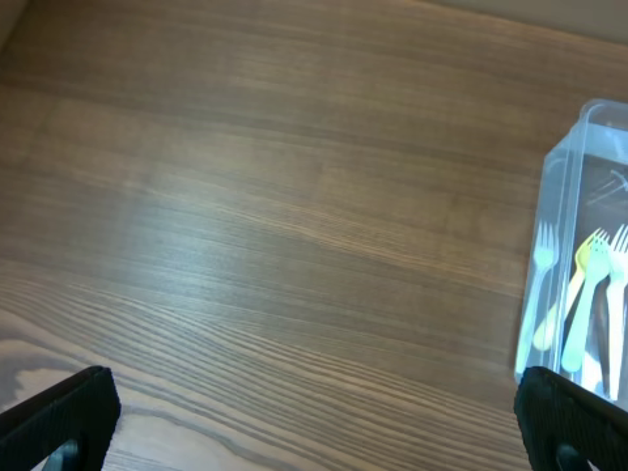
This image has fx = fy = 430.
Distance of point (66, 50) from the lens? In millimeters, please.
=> 586
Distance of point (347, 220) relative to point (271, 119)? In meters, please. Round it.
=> 0.17
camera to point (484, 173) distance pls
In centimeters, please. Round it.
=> 52
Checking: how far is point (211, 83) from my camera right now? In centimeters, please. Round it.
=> 57
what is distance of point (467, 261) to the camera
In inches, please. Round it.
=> 19
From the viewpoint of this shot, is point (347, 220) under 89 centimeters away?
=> Yes
